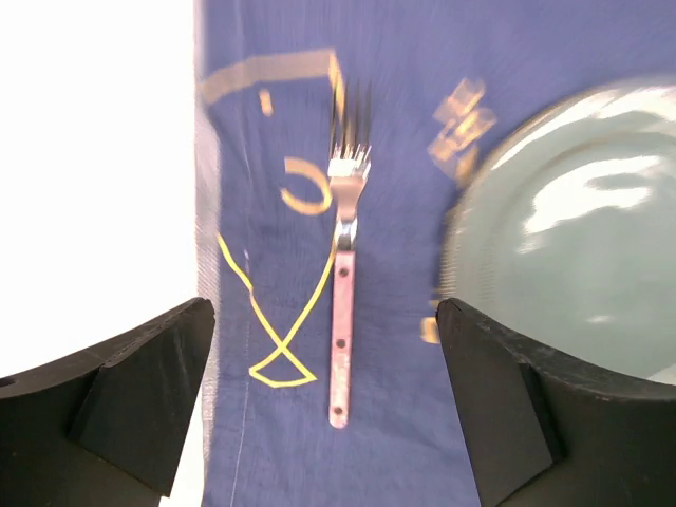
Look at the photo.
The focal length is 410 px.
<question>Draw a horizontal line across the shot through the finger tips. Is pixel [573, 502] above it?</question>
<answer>No.</answer>
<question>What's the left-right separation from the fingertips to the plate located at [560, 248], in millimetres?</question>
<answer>It's 140 millimetres to the right.</answer>
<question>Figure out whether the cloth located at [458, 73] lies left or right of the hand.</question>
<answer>Right, no doubt.</answer>
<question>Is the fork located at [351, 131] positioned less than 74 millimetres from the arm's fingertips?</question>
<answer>no</answer>
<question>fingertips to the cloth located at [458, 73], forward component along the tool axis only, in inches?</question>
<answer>Still 6.3 inches.</answer>
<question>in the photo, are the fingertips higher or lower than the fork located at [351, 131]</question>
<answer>The fingertips are lower in the photo.</answer>
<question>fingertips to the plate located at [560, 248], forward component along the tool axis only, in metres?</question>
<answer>Approximately 0.081 metres.</answer>
